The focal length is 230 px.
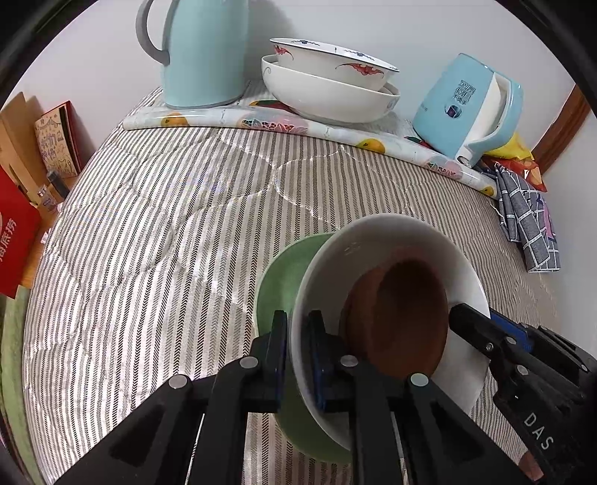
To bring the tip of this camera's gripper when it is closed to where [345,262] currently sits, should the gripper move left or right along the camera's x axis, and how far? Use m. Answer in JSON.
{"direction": "right", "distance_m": 0.026}

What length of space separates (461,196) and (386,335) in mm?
293

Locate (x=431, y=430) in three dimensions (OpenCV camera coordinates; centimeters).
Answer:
(3.8, 4.8, 4.2)

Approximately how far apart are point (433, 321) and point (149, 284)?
19.3 centimetres

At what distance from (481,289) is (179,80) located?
14.88 inches

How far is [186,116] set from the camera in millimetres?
212

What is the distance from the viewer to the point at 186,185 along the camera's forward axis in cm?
19.1

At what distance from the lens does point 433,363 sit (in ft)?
0.33

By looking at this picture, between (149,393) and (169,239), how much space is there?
11.9 centimetres

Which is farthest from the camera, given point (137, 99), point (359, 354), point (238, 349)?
point (137, 99)

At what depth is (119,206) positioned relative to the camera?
6.62 inches

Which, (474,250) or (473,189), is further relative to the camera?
(473,189)

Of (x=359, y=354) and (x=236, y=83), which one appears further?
(x=236, y=83)

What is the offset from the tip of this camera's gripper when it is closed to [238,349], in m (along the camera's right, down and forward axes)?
(-0.037, 0.025, 0.010)

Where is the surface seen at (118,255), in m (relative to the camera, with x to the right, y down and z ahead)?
(-0.146, -0.003, 0.149)

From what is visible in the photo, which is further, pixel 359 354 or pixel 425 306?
pixel 425 306

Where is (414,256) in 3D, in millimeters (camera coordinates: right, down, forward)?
(62, -2, 108)

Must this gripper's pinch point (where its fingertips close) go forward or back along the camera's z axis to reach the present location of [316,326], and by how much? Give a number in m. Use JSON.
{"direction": "back", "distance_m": 0.039}

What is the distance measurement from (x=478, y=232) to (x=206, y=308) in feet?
1.13

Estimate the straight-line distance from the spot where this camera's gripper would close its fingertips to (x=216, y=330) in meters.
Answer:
0.06

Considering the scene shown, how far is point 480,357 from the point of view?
93 millimetres

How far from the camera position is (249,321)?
0.15 m

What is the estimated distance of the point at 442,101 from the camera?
0.24m

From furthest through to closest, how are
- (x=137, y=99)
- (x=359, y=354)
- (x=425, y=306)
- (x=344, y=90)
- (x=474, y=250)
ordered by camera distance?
1. (x=137, y=99)
2. (x=474, y=250)
3. (x=344, y=90)
4. (x=425, y=306)
5. (x=359, y=354)

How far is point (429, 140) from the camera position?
0.30 meters

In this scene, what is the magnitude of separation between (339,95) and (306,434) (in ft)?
0.93

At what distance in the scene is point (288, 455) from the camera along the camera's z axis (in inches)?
4.35
